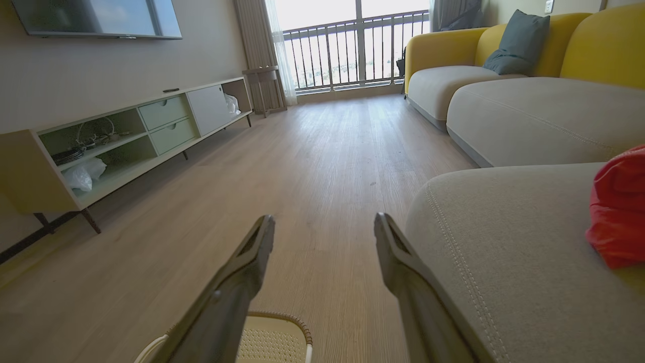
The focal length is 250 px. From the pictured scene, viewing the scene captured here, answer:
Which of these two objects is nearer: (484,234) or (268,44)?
(484,234)

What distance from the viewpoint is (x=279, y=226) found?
3.272 ft

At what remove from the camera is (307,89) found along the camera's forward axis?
11.417ft

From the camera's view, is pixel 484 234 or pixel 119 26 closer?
pixel 484 234

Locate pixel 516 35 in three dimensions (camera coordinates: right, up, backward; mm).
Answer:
(1149, 862, -1420)

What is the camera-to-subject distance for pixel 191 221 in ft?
3.67

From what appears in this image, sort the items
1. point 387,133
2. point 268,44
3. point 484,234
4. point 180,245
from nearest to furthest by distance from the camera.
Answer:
point 484,234 → point 180,245 → point 387,133 → point 268,44

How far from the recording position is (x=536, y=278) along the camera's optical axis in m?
0.25

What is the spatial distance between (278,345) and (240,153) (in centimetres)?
163.0

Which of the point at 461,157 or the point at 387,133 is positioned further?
the point at 387,133

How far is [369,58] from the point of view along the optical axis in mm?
3209

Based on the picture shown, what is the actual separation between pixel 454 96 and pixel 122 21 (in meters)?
2.06

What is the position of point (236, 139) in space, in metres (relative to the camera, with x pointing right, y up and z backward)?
(-0.781, 0.378, -2.275)

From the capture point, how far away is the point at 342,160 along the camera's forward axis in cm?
149.8

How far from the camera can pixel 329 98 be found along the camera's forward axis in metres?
3.38

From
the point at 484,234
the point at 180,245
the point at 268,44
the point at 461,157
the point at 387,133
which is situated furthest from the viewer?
the point at 268,44

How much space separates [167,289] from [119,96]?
142.2 cm

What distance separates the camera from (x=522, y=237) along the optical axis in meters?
0.29

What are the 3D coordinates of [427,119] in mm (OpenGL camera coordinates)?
(800, 469, -1894)

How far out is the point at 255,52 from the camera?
3.13m

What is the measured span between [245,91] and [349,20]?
1.62m

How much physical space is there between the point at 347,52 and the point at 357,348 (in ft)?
10.97

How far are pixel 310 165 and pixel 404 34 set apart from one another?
2.53 metres
